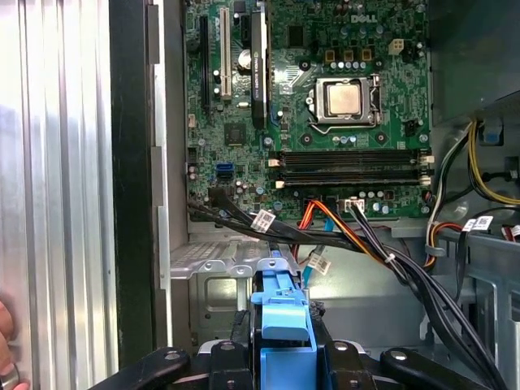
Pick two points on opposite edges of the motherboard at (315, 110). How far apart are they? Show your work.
Real size ≈ 24.5 cm
Edge pixels: (187, 110), (428, 110)
Apparent size = 428 - 187 = 241 px
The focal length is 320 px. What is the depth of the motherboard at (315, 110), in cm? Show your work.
Depth = focal length · real size / apparent size = 320 · 24.5 / 241 = 32.5 cm
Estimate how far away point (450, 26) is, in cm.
29.8
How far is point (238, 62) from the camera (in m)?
0.320
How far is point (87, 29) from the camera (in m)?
0.337
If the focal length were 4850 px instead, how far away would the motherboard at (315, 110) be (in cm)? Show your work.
Depth = focal length · real size / apparent size = 4850 · 24.5 / 241 = 493.0 cm
